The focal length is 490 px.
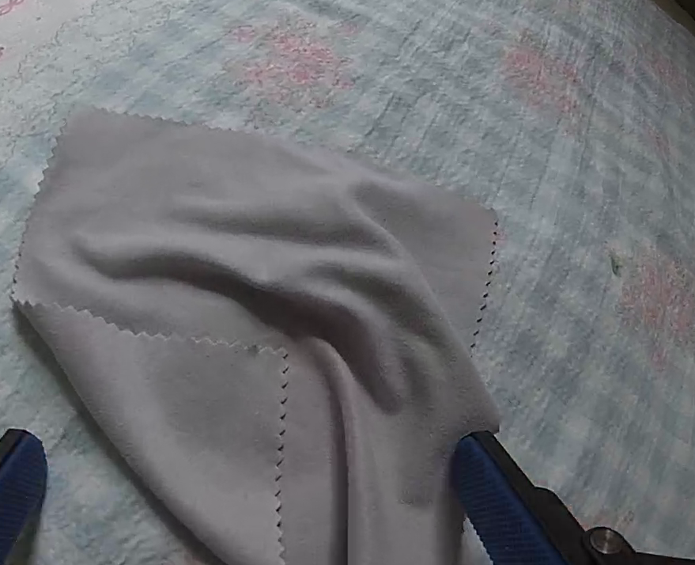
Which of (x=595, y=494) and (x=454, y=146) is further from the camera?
(x=454, y=146)

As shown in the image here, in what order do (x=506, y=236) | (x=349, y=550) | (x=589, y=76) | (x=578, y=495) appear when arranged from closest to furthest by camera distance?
(x=349, y=550) < (x=578, y=495) < (x=506, y=236) < (x=589, y=76)

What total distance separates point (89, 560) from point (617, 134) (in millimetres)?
237

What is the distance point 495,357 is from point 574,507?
0.048m

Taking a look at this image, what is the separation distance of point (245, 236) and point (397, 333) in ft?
0.140

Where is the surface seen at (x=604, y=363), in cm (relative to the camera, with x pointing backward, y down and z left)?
(-13.2, 2.3, -8.0)

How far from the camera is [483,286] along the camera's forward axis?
0.425 ft

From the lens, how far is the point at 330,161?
131 millimetres

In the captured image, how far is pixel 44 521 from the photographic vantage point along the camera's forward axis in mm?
79

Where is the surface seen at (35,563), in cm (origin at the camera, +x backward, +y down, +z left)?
(-7.4, 6.0, 6.3)

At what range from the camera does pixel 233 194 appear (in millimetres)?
119

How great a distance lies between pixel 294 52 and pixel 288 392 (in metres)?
0.111

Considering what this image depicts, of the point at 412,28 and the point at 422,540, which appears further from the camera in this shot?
the point at 412,28

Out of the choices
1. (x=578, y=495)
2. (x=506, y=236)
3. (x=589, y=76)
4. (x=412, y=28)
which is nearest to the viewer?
(x=578, y=495)

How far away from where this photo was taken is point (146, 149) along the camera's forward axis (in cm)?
11.8

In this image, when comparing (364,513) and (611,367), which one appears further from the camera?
(611,367)

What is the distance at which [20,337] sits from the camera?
0.302 feet

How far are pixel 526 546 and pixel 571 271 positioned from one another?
0.091m

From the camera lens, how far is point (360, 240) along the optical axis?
0.395 ft

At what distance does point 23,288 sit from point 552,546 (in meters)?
0.124

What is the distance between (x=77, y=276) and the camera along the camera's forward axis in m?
0.100

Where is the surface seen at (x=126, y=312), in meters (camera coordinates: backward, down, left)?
(-0.100, 0.007, 0.049)

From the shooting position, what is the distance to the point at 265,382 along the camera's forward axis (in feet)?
0.342
